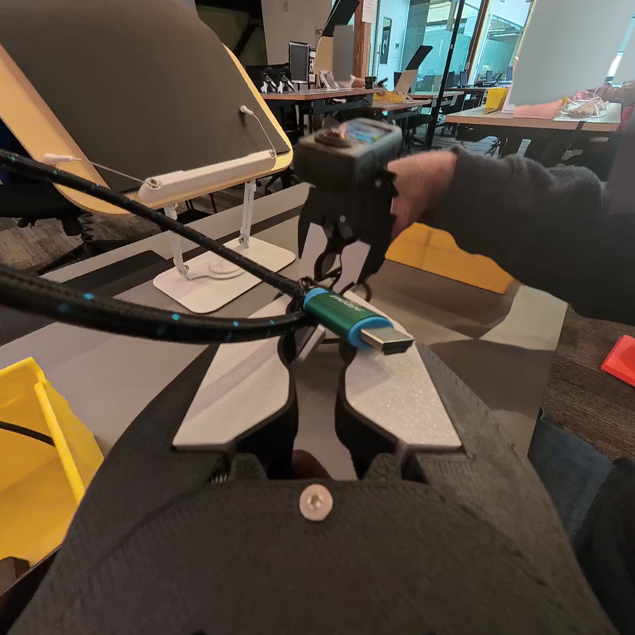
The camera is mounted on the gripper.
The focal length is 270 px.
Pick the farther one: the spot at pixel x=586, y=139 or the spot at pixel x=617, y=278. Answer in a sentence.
Comparing how far the spot at pixel x=586, y=139 and the spot at pixel x=617, y=278 are from the camera, the farther is the spot at pixel x=586, y=139.

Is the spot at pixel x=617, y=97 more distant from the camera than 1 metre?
Yes

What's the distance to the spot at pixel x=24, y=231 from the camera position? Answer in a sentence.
In this image, the depth of the spot at pixel x=24, y=231 is roughly 2.375 metres.

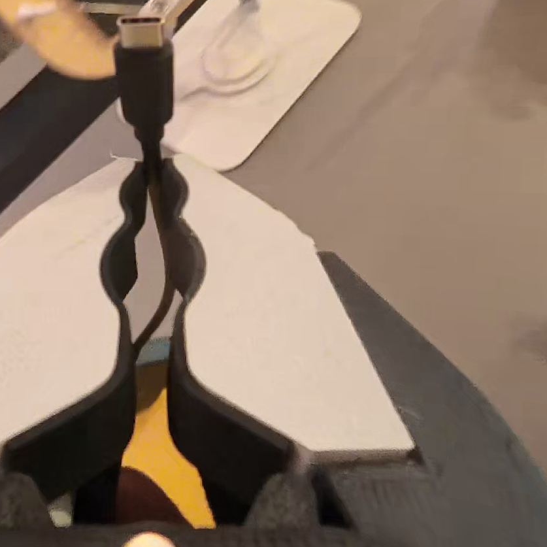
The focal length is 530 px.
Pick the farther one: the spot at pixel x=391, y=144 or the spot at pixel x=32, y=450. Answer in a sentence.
Comparing how far the spot at pixel x=391, y=144 and the spot at pixel x=32, y=450 are from the camera, the farther is the spot at pixel x=391, y=144.

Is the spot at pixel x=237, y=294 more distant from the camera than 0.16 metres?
No

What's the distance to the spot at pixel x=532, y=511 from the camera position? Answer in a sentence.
In this image, the depth of the spot at pixel x=532, y=511 is roughly 0.069 metres.

